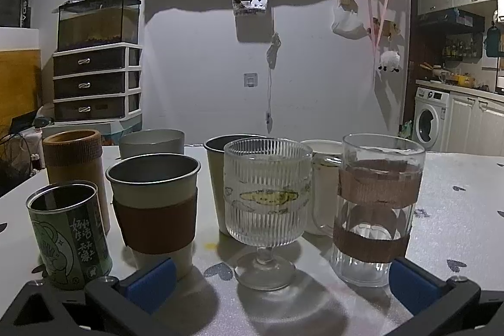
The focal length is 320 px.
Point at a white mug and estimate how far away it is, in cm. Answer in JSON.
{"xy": [327, 189], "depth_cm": 33.4}
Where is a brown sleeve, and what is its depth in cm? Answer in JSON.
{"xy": [156, 210], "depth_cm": 23.4}
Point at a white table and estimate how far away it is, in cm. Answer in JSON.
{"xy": [499, 198], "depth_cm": 49.2}
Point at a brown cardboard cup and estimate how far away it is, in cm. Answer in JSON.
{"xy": [74, 163], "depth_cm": 28.1}
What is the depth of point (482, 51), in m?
2.462
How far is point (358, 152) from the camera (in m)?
0.249
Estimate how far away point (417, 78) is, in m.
3.181
